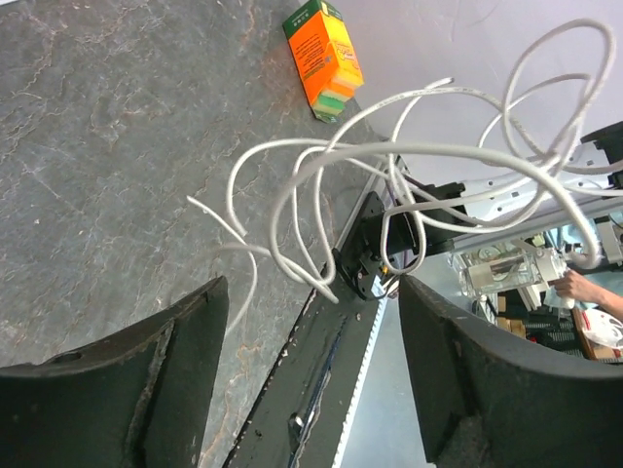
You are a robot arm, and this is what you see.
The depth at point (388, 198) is 27.2 in.
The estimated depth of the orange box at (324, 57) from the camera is 21.3 in.
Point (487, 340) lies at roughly 3.3 in from the camera.
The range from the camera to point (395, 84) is 28.7 in.
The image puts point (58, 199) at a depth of 10.1 in.
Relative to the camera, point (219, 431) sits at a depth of 11.7 in.
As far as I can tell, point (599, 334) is 100.3 in from the camera.
